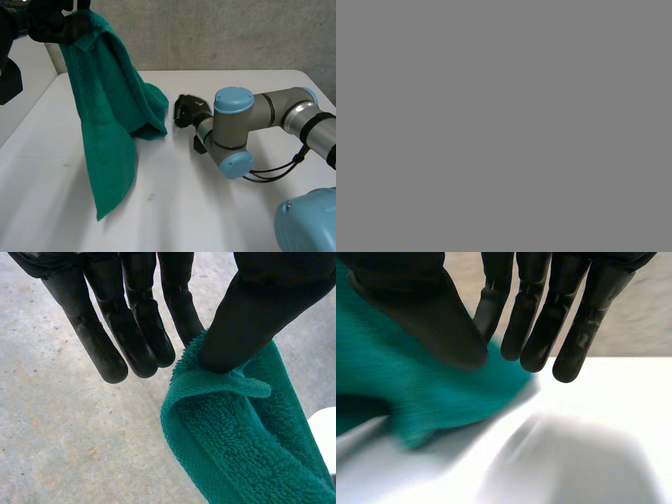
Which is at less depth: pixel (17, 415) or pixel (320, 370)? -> Pixel (17, 415)
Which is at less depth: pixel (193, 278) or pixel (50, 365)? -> Pixel (50, 365)
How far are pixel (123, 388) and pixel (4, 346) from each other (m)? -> ~0.419 metres
